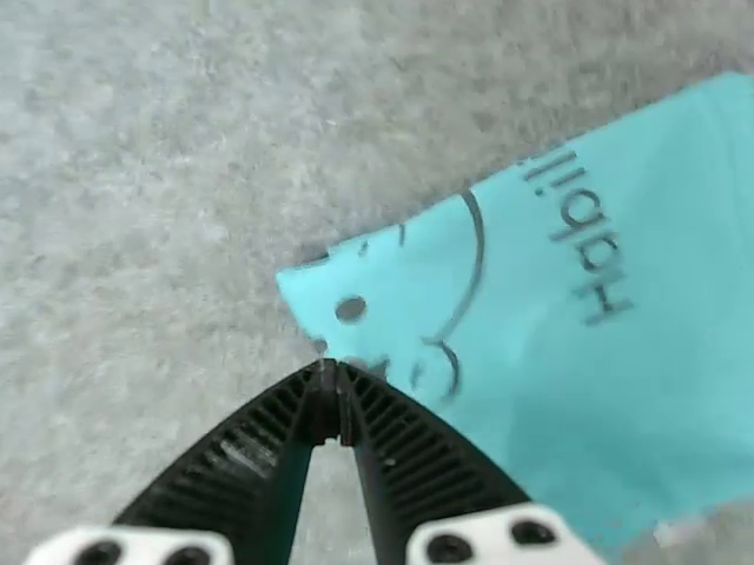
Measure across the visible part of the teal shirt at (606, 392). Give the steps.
Real size ≈ 12.8 cm
Endpoints: (508, 168), (662, 519)
Size in the image = √((662 - 508)² + (519 - 168)²) = 383 px
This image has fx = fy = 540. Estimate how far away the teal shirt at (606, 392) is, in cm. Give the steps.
Depth = focal length · real size / size in the image = 540 · 12.8 / 383 = 18.0 cm
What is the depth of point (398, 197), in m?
0.19
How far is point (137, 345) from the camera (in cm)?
19.9
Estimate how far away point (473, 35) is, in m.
0.18
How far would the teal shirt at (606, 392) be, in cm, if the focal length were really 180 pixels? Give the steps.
Depth = focal length · real size / size in the image = 180 · 12.8 / 383 = 6.0 cm
